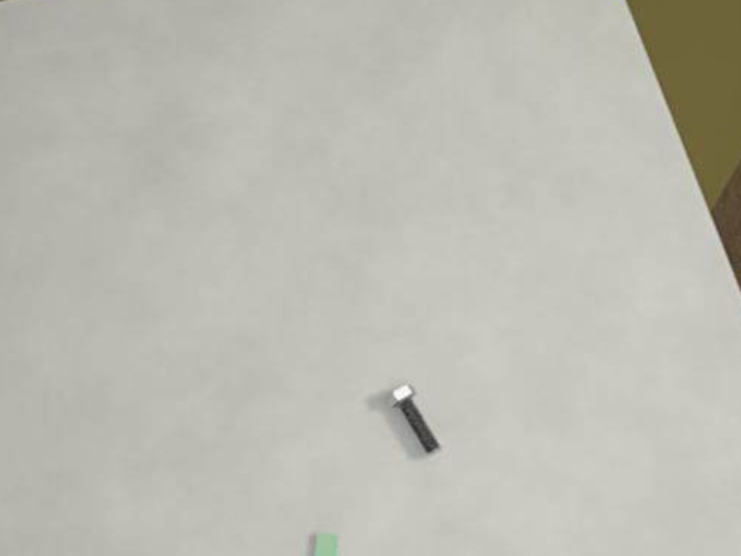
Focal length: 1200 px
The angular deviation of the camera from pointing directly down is 22 deg.
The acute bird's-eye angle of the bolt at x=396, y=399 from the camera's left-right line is 60 deg.
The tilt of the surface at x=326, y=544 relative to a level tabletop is 0 deg.
